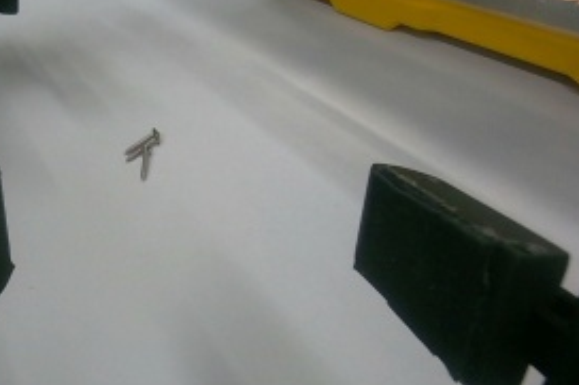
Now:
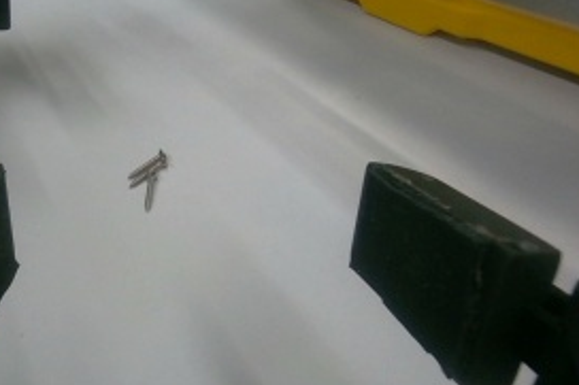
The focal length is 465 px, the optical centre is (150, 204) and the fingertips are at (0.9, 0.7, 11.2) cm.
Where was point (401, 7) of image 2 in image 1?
[367, 5]
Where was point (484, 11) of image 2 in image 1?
[438, 7]
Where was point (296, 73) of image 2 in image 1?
[277, 63]
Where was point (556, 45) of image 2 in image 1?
[501, 35]
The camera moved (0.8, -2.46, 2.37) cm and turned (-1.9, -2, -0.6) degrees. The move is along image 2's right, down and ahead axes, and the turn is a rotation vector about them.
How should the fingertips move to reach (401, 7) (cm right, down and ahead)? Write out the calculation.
Match in image 1: (367, 5)
Lens distortion: small
Without the rotation = (367, 5) rotated by (1.9, 2, 0.6) degrees = (393, -15)
Parallax in y = -15 - 7 = -22 px
Pixels from centre = -15 - 204 = -219 px
Depth = (focal length · move down - pixels from centre · move ahead) / parallax = (465 · (-2.46) - (-219) · 2.37) / (-22) = (-1143.9 - (-519.03)) / (-22) = -624.87 / (-22) = 28.4 cm
Right of the camera ≈ 15.5 cm
Down from the camera ≈ -12.2 cm
Offset = (right, down, depth) - fingertips = (15.5, -12.2, 28.4) - (0.9, 0.7, 11.2) = (14.6, -12.9, 17.2) cm
Would the fingertips close on that exact spot? no
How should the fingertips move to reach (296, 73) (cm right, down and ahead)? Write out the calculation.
Match in image 1: (277, 63)
Lens distortion: small
Without the rotation = (277, 63) rotated by (1.9, 2, 0.6) degrees = (298, 46)
Parallax in y = 46 - 73 = -27 px
Pixels from centre = 46 - 204 = -158 px
Depth = (focal length · move down - pixels from centre · move ahead) / parallax = (465 · (-2.46) - (-158) · 2.37) / (-27) = (-1143.9 - (-374.46)) / (-27) = -769.44 / (-27) = 28.5 cm
Right of the camera = (x - centre x) · depth / focal length = (296 - 150) · 28.5 / 465 = 8.9 cm
Down from the camera = (y - centre y) · depth / focal length = (73 - 204) · 28.5 / 465 = -8.0 cm
Offset = (right, down, depth) - fingertips = (8.9, -8.0, 28.5) - (0.9, 0.7, 11.2) = (8.0, -8.7, 17.3) cm
Would the fingertips close on that exact spot? no
